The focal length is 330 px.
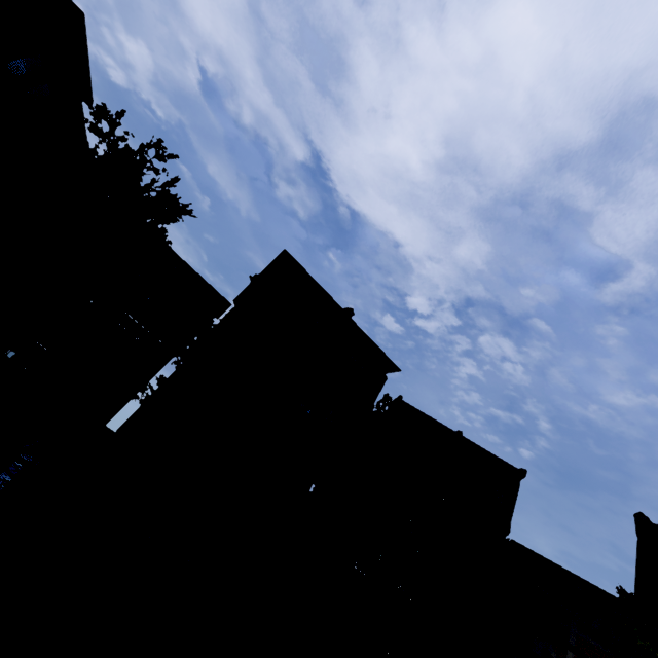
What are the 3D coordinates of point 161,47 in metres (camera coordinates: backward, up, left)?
(-76.50, 65.38, 38.85)

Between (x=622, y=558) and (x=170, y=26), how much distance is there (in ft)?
535

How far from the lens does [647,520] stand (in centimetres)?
2142

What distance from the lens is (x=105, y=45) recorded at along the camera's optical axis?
7244 centimetres

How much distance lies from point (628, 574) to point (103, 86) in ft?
536

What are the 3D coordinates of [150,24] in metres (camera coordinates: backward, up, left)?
(-74.62, 69.14, 40.46)

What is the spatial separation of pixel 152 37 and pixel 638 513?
113281 mm

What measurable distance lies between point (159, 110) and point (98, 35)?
16.5 metres

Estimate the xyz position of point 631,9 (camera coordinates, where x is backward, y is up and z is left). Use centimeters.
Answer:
(-7925, 7690, -7293)

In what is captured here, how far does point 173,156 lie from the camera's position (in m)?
11.6

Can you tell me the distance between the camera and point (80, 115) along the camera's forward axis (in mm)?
21359

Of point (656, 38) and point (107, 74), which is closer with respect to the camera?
point (107, 74)

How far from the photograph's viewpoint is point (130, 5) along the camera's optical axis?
7212cm

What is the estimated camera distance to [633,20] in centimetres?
7975

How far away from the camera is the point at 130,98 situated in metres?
76.3

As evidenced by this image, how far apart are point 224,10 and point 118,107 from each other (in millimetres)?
34251

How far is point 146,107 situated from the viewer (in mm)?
78000

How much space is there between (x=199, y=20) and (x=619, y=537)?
15857 centimetres

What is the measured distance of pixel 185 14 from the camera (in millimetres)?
76312
